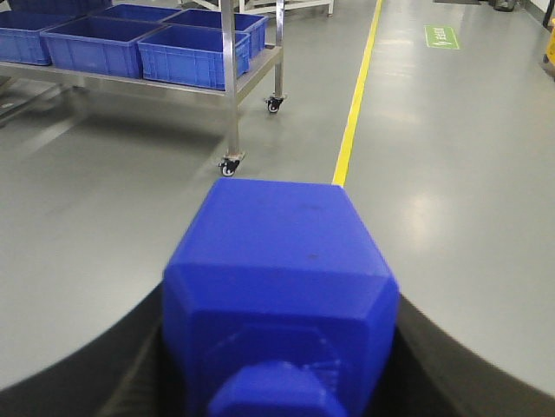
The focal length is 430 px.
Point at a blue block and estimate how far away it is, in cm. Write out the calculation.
Location: (282, 290)
Opposite edges: (164, 298), (398, 298)
Apparent span = 398 − 164 = 234 px
Physical span ≈ 4.6 cm
Distance from the camera = focal length × physical span ÷ apparent span = 430 × 4.6 ÷ 234 = 8.5 cm
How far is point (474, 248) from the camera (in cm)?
163.1
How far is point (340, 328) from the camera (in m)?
0.076
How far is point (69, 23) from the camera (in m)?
2.063
